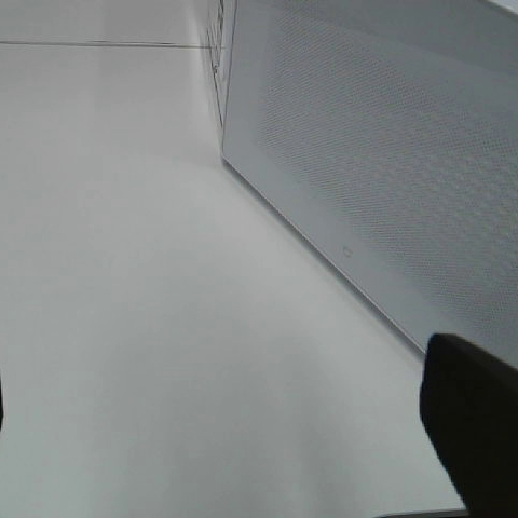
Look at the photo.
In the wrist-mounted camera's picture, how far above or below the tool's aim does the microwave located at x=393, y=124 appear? Up 0.018 m.
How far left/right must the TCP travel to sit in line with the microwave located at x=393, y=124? Right 0.118 m.
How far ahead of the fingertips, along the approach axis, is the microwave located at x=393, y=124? About 0.240 m.
